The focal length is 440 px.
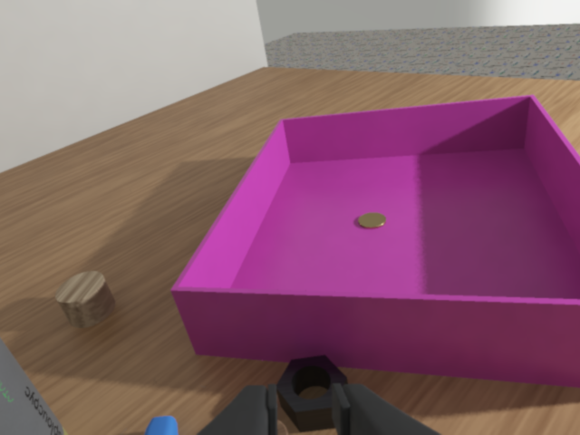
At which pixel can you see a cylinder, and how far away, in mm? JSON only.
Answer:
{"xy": [85, 299], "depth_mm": 303}

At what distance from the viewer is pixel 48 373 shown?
280mm

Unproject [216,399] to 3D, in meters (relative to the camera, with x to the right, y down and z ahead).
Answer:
(-0.042, 0.102, 0.244)

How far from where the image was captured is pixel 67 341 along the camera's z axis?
30.4 centimetres

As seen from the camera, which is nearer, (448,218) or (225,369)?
(225,369)

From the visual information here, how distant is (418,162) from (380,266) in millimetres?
168

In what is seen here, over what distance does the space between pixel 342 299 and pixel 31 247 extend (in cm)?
35.5

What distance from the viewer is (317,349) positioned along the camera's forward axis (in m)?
0.247

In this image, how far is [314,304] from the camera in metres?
0.228

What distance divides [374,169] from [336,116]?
0.219 feet

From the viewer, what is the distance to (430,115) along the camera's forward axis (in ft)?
1.419

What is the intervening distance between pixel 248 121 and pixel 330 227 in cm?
33.4

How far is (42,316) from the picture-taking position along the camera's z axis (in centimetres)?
33.2

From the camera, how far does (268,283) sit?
12.57 inches

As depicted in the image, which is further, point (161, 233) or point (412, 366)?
point (161, 233)

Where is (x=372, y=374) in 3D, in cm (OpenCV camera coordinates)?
(4.5, 8.6, 24.3)

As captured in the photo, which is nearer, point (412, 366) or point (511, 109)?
point (412, 366)

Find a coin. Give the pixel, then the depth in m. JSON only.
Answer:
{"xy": [372, 220], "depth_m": 0.364}

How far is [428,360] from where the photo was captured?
23.2 centimetres

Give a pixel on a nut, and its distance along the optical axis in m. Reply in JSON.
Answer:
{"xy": [305, 379], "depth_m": 0.238}

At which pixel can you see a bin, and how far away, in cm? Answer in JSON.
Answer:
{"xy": [439, 235], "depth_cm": 33.6}
